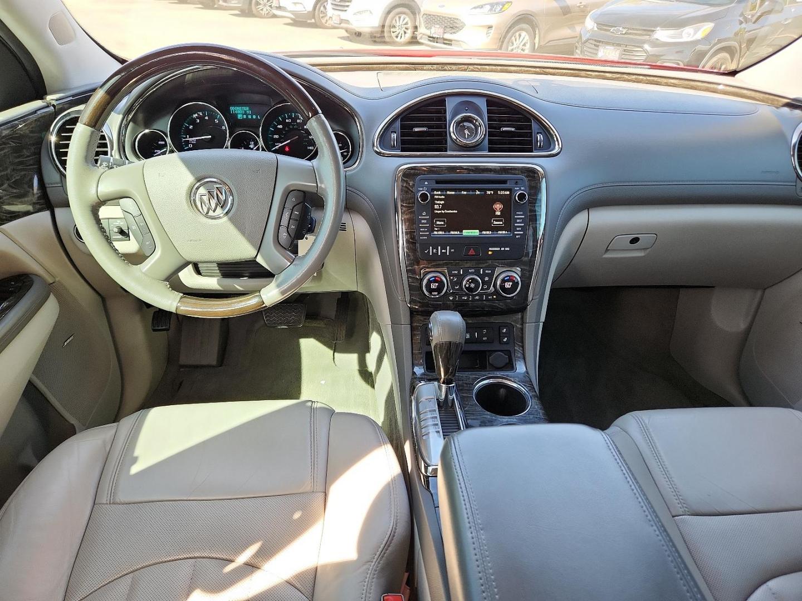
Out of the steering wheel and the instrument cluster at <229, 120>, which one is the farther away?
(A) the instrument cluster
(B) the steering wheel
=> (A)
Determine the physical width of the steering wheel.
(A) 37.3 cm
(B) 55.6 cm
=> (A)
Check the length of the cup holder.
(A) 9.4 cm
(B) 6.4 cm
(C) 13.9 cm
=> (A)
Give the true size of the instrument cluster at <229, 120> along its longest axis.
(A) 36.5 cm
(B) 20.0 cm
=> (A)
